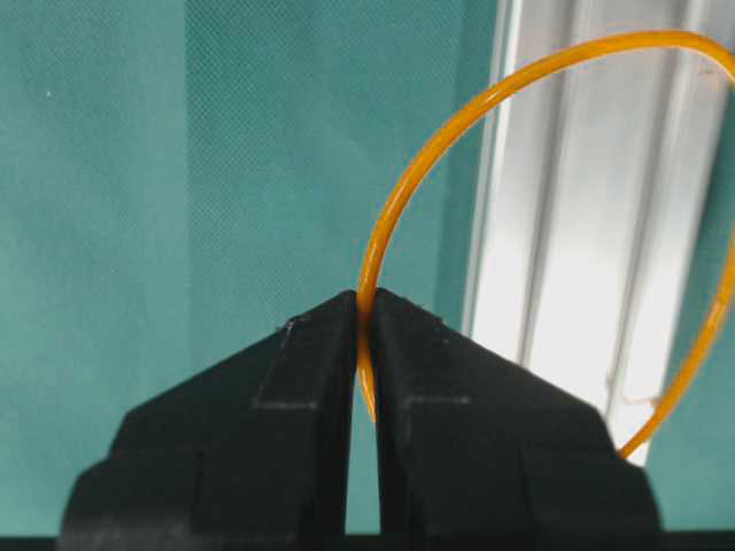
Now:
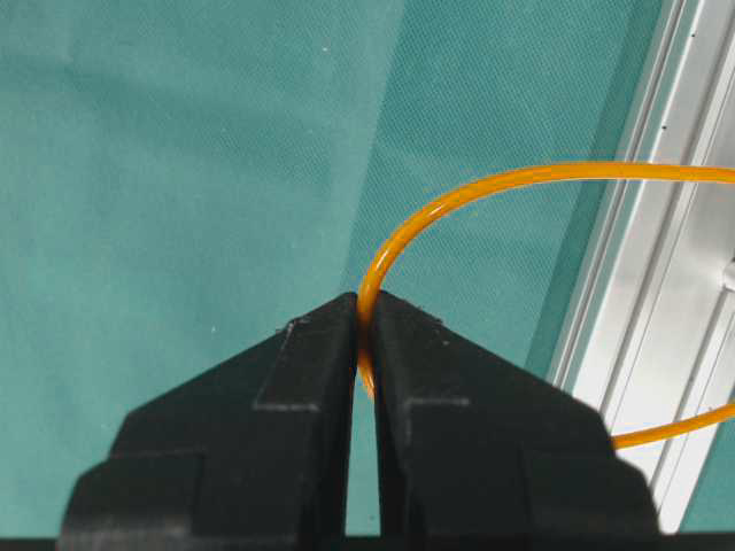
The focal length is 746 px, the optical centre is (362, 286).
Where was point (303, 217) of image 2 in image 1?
out of view
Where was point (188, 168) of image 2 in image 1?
out of view
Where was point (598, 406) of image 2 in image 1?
[546, 100]
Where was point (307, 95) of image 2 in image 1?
out of view
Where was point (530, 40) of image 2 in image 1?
out of view
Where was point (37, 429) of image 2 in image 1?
out of view
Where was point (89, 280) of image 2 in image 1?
out of view
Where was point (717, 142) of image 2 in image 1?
out of view
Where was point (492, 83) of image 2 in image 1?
out of view
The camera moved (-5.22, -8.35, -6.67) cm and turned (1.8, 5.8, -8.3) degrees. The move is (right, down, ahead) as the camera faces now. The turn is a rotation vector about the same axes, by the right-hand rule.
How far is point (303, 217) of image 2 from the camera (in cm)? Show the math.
Same point in image 1: out of view, so can't triangulate
Depth by eye ≈ 27.7 cm
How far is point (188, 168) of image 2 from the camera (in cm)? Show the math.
Same point in image 1: out of view, so can't triangulate
Depth by eye ≈ 27.0 cm
